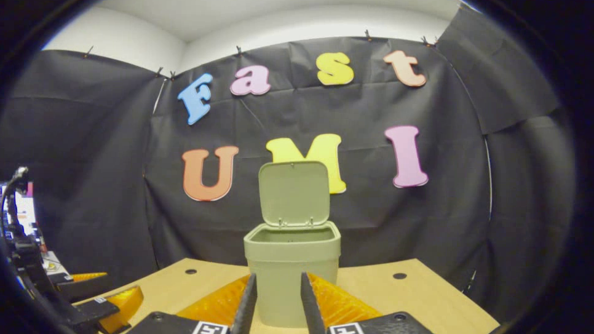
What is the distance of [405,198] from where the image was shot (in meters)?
0.748

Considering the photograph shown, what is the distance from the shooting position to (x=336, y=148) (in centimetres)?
87.1

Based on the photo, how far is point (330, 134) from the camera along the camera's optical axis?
88.7cm

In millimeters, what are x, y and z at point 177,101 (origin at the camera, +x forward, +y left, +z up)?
(1027, 745, 503)

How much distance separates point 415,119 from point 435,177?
0.311 metres

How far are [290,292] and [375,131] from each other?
78.7 cm

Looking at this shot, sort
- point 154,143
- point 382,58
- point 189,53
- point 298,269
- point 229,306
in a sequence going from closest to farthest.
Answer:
point 229,306 < point 298,269 < point 382,58 < point 154,143 < point 189,53

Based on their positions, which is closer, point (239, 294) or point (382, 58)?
point (239, 294)

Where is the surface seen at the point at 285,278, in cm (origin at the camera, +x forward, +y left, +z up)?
(33.9, 2.1, -25.6)

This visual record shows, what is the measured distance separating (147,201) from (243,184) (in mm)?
604

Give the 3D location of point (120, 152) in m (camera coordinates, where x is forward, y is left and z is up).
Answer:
(0.732, 0.939, 0.128)

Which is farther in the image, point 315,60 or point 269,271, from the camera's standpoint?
point 315,60

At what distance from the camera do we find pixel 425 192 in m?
0.728

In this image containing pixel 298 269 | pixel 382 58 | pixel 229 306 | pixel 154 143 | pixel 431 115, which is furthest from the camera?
pixel 154 143

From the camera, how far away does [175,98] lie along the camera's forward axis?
1.037 metres

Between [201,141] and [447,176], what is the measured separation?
1232 mm

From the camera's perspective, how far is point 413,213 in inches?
28.98

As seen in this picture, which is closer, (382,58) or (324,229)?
(324,229)

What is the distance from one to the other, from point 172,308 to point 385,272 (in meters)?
0.811

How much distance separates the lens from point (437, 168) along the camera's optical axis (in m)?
0.718

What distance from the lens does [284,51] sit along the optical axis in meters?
1.001

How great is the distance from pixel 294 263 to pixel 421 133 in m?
0.812

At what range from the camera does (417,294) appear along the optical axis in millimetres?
413
